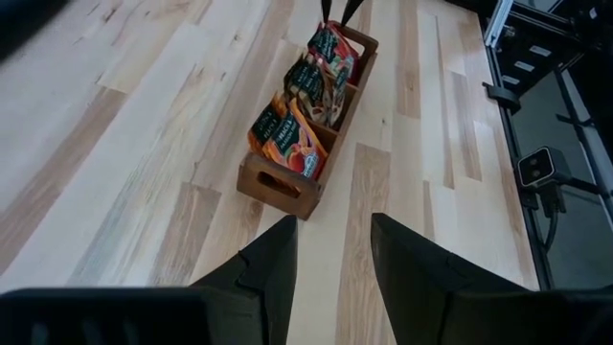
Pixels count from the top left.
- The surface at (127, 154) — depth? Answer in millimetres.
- About 303 millimeters.
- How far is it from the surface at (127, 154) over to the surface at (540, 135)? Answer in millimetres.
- About 2391 millimeters.
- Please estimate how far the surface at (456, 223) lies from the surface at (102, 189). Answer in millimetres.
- About 372 millimeters.
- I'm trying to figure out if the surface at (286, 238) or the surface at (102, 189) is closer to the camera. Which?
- The surface at (286, 238).
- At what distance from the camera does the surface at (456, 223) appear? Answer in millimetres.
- About 361 millimeters.
